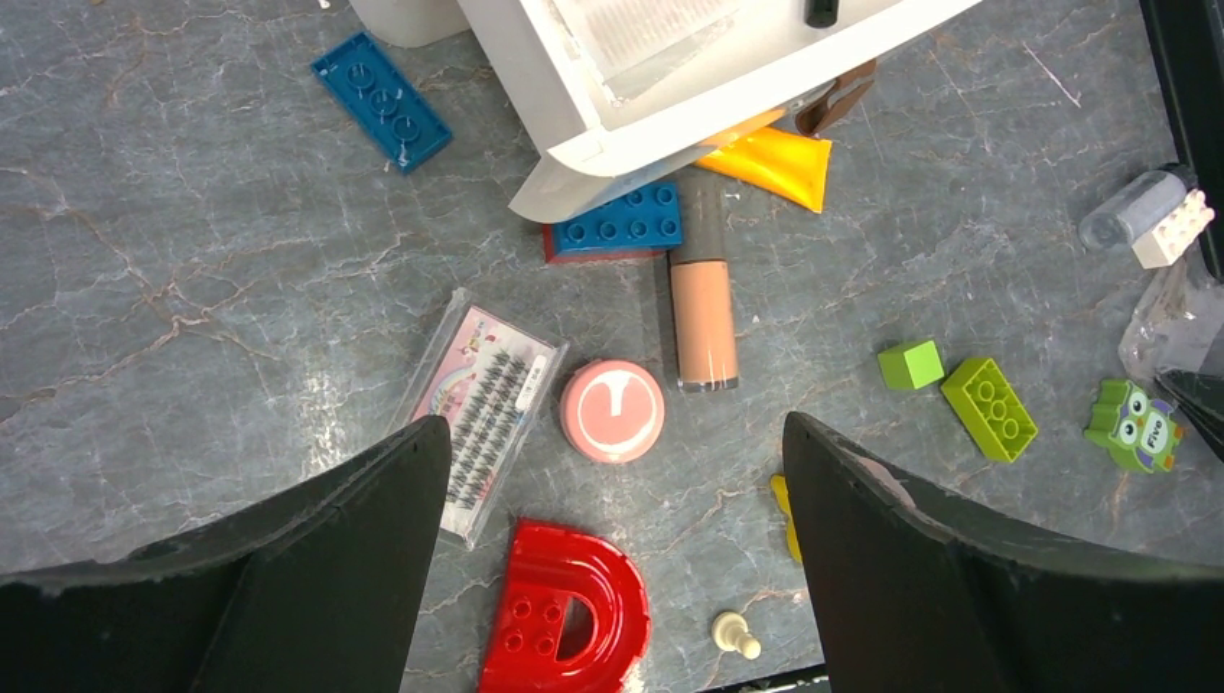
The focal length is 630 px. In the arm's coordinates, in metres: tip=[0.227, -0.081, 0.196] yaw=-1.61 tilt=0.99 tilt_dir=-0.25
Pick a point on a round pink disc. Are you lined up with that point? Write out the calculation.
Round pink disc: pixel (614, 396)
Where the gripper would land if lowered vertically: (512, 412)
Offset right in the picture ≈ 0.051 m
Offset up in the picture ≈ 0.007 m
Picture right, in the arm's axes = (cos(yaw), sin(yaw)) = (cos(-1.61), sin(-1.61)) = (-0.039, -0.999)
Picture up, in the arm's axes = (-sin(yaw), cos(yaw)) = (0.999, -0.039)
Move = offset right * picture right + offset up * picture up = 0.051 * (-0.039, -0.999) + 0.007 * (0.999, -0.039) = (0.005, -0.051) m
Goal = tip + move = (0.227, -0.081) + (0.005, -0.051) = (0.232, -0.132) m
Distance to move = sqrt(0.005^2 + (-0.051)^2) = 0.051 m
Lined up (within 0.02 m)? 0.051 >= 0.02, so no
